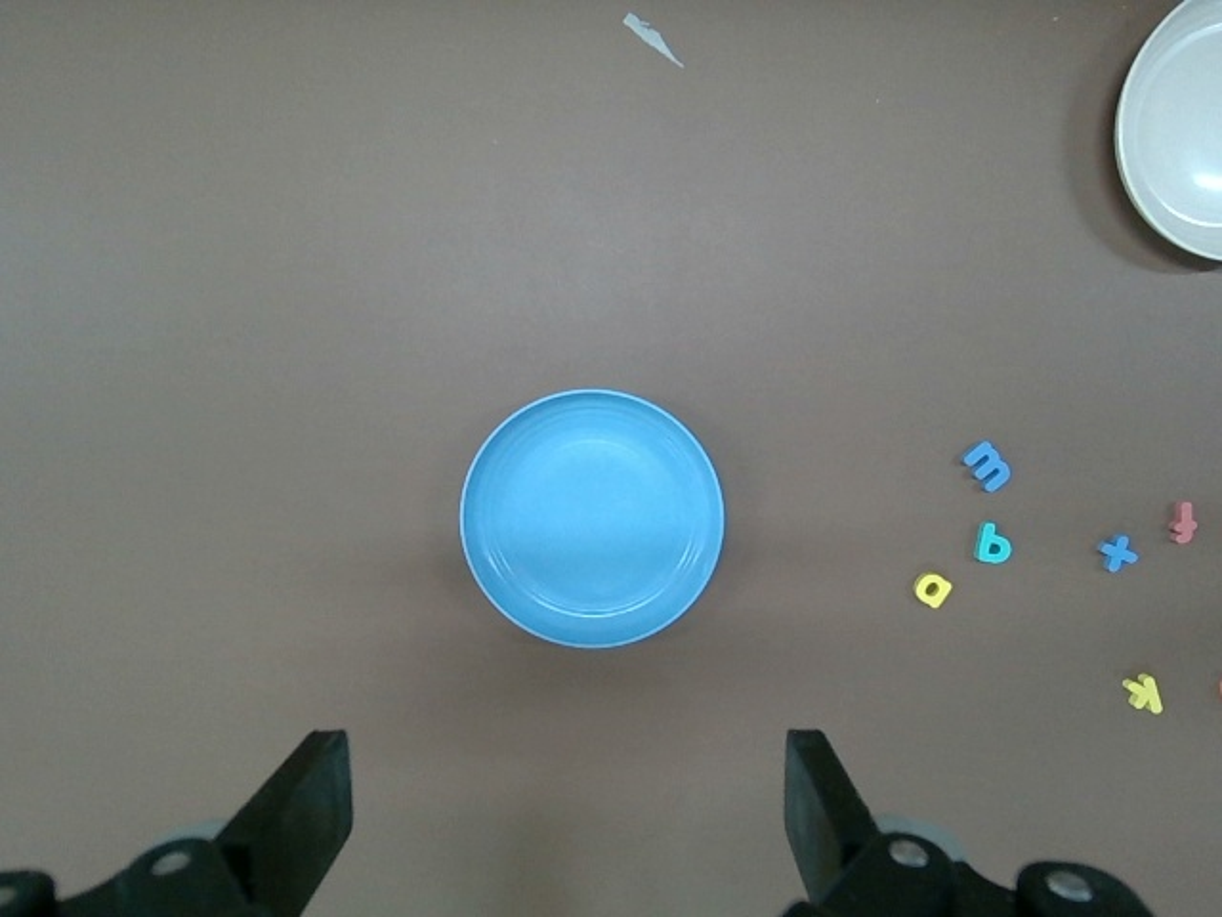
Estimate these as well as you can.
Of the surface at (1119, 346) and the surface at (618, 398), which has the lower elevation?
the surface at (1119, 346)

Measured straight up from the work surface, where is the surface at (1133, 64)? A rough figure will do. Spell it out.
three centimetres

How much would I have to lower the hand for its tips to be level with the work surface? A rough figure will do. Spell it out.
forty-two centimetres

